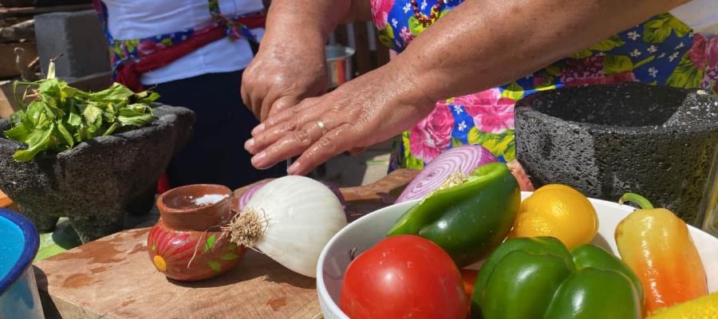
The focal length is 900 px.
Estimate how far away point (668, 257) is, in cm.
61.7
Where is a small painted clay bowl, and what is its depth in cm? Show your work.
Pixel: (193, 234)
Opposite edges: (186, 280), (201, 184)
Apparent span = sqrt((201 - 186)**2 + (280 - 184)**2) = 97 px
True span ~ 8.7 cm
Distance from the camera = focal length * true span / apparent span = 900 * 8.7 / 97 = 80.7 cm
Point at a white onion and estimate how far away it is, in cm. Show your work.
Pixel: (290, 222)
Opposite edges: (228, 230), (345, 214)
Apparent span = sqrt((345 - 228)**2 + (230 - 214)**2) = 118 px
True span ~ 10.2 cm
Distance from the camera = focal length * true span / apparent span = 900 * 10.2 / 118 = 77.8 cm
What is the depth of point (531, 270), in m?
0.57
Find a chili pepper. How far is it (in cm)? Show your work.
Pixel: (466, 214)
Opposite edges: (388, 234), (518, 190)
Apparent span = sqrt((518 - 388)**2 + (234 - 190)**2) = 137 px
True span ~ 10.0 cm
Distance from the camera = focal length * true span / apparent span = 900 * 10.0 / 137 = 65.7 cm
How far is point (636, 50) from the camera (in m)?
0.88
